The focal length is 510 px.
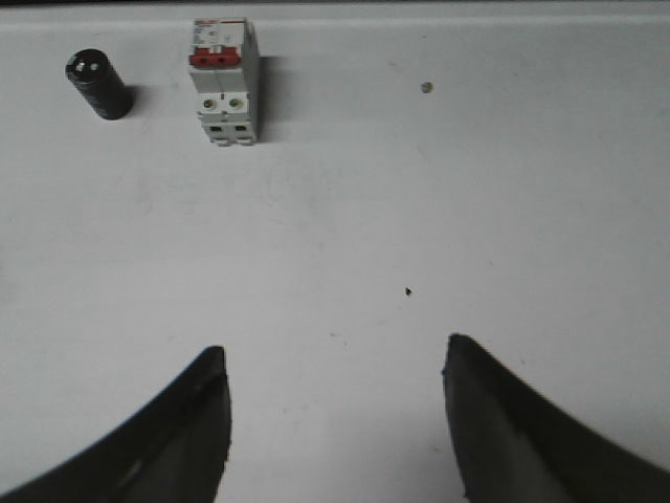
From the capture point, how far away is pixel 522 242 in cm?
36.1

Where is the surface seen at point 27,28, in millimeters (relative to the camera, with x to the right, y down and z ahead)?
(-254, -176, 434)

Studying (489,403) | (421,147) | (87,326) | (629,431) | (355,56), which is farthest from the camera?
(355,56)

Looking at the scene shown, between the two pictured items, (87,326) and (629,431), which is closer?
(629,431)

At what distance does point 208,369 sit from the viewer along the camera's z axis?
9.8cm

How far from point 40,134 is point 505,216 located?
353 mm

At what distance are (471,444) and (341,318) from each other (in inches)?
9.77

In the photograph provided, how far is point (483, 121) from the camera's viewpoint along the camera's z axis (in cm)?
39.6

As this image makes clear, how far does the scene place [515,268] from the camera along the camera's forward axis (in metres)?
0.354

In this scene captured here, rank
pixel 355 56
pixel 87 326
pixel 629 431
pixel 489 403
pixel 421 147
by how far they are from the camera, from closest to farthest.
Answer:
pixel 489 403 → pixel 629 431 → pixel 87 326 → pixel 421 147 → pixel 355 56

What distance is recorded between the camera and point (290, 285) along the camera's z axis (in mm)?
353

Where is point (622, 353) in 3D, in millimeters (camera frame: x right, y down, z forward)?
(186, 73, 333)

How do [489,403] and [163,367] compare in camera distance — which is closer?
[489,403]

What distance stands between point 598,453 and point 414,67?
38.4 cm

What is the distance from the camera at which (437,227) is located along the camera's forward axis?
365 mm

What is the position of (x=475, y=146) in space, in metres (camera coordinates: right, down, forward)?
(0.108, -0.070, 0.388)

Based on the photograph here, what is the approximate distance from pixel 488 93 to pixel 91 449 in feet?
1.285

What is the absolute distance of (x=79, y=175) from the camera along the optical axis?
1.263 feet

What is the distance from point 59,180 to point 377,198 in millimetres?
235

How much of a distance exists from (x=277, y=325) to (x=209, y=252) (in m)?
0.072

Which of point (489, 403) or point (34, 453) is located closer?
point (489, 403)

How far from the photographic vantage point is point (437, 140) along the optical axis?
390mm

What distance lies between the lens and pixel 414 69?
41.3 centimetres
